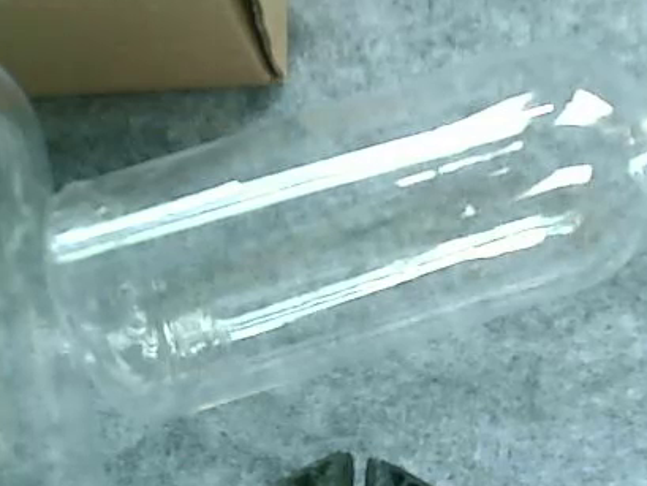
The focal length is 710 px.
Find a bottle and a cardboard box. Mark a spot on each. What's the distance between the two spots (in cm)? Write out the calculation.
Bottle: at (225, 268), depth: about 14.3 cm
Cardboard box: at (70, 24), depth: about 11.8 cm
Difference across the image: about 4.2 cm
Depth difference = 14.3 - 11.8 = 2.5 cm
Distance = sqrt(difference across the image^2 + depth difference^2) = sqrt(4.2^2 + 2.5^2) = 4.9 cm
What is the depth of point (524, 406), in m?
0.137
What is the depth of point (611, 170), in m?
0.142
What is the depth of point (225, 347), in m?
0.141
